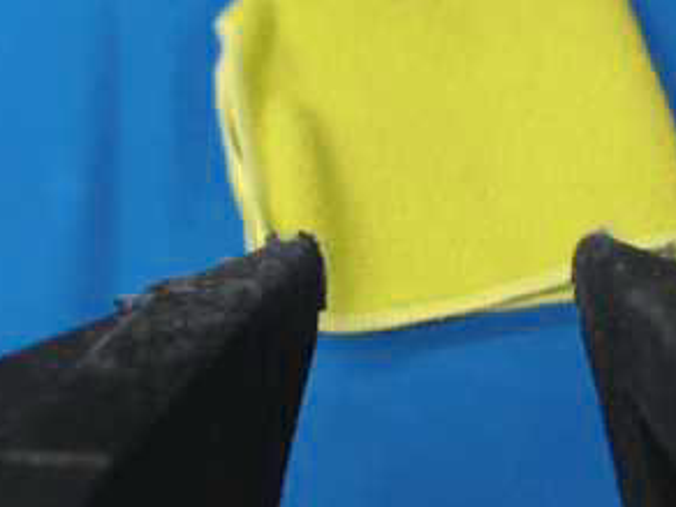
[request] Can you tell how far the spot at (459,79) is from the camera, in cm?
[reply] Somewhere near 50.1cm.
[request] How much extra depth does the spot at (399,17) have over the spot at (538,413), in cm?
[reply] Around 10.0cm, I think.
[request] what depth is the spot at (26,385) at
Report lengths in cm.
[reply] The camera is 10.3cm from the spot at (26,385).
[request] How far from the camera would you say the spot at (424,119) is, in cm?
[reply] I'd estimate 49.0cm.
